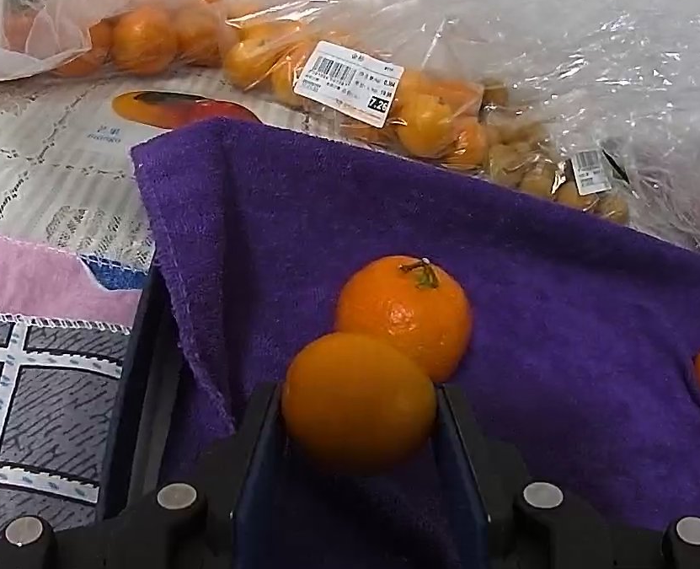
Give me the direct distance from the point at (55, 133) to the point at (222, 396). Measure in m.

roughly 0.165 m

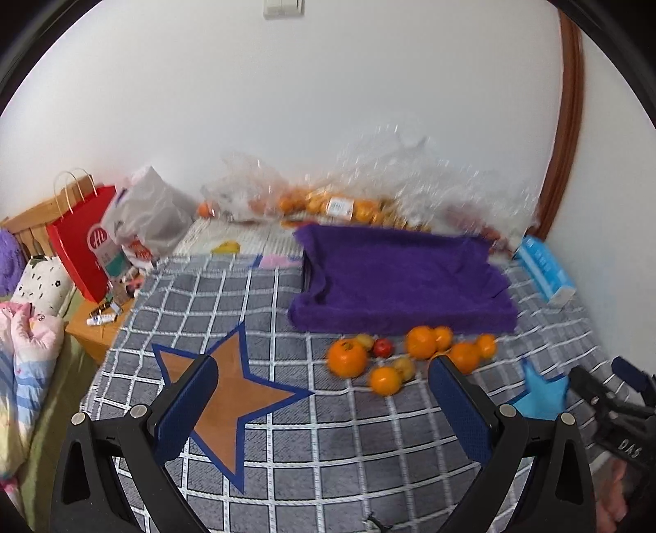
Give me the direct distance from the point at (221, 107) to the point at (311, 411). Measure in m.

roughly 0.616 m

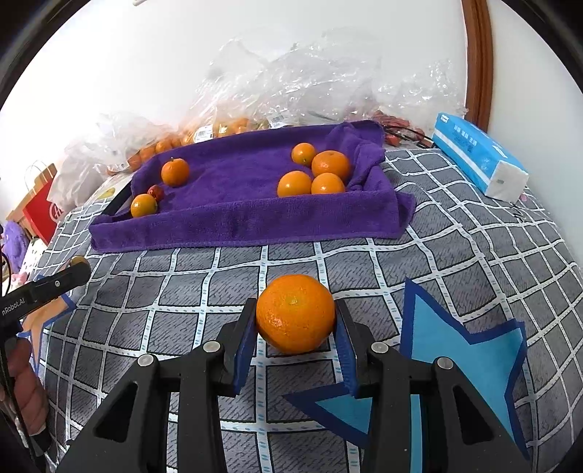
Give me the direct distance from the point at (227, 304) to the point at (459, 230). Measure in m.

roughly 0.193 m

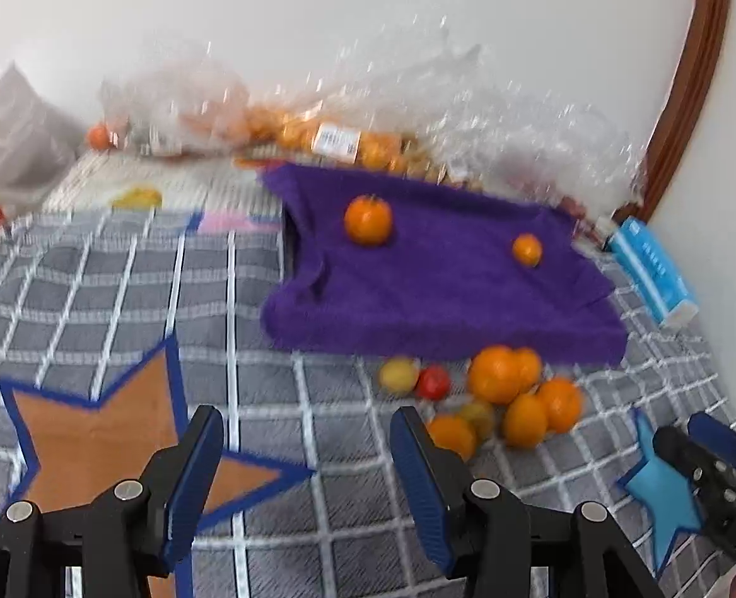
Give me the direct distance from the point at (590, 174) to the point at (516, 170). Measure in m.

roughly 0.195 m

